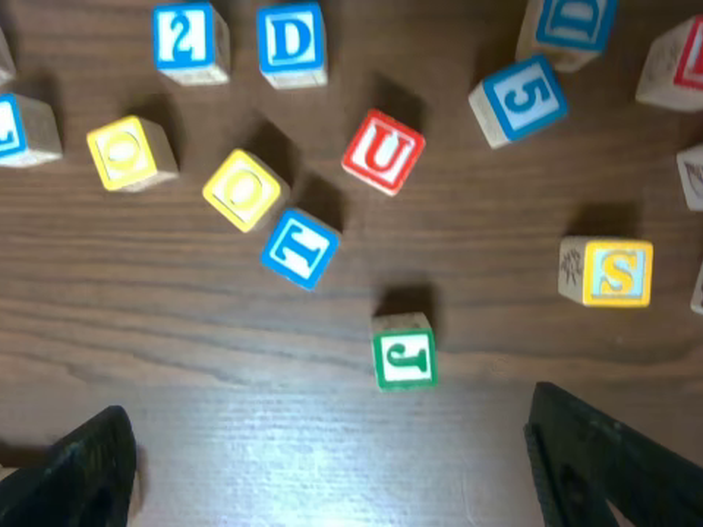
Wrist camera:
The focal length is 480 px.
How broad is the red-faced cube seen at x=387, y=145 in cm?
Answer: I'd put it at 3.1 centimeters.
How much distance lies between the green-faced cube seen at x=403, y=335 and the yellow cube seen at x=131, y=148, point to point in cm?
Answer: Looks like 16.4 centimeters.
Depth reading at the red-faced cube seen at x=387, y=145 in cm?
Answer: Somewhere near 22.3 centimeters.
